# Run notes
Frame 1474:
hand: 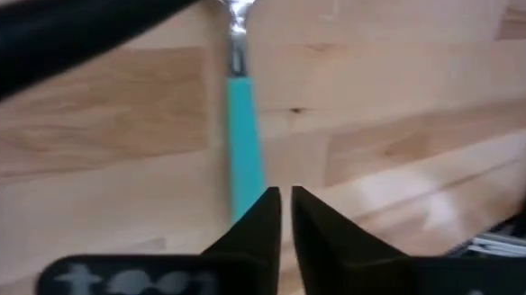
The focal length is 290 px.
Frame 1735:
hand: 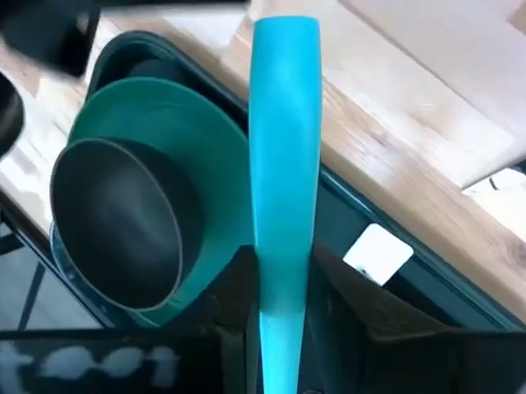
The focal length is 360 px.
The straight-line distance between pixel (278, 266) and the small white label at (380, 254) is 18.9cm.
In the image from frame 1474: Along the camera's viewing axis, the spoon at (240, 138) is 14.3cm out.
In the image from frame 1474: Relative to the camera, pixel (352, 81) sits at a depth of 17.4cm.
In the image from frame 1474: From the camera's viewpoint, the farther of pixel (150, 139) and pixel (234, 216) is pixel (234, 216).
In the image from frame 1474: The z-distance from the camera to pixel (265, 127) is 15.7cm.
